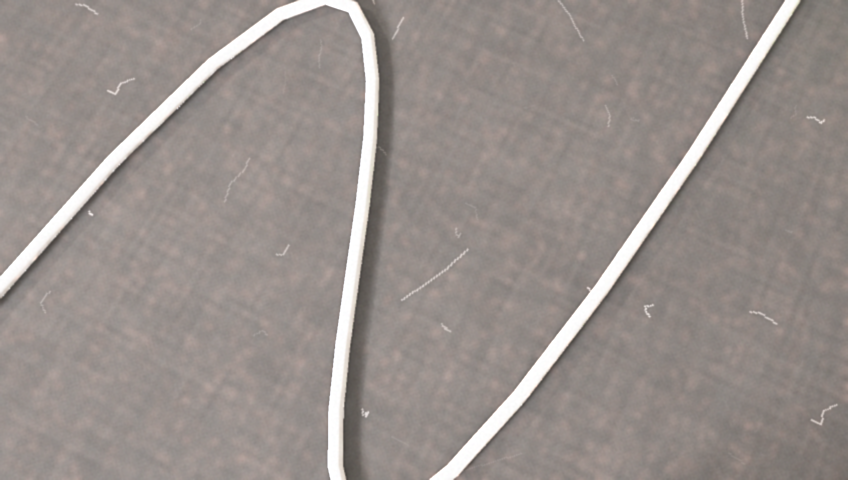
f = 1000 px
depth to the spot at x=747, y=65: 35 centimeters
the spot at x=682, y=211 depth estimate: 34 centimeters
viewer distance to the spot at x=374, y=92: 34 centimeters
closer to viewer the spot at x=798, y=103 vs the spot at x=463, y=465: the spot at x=463, y=465
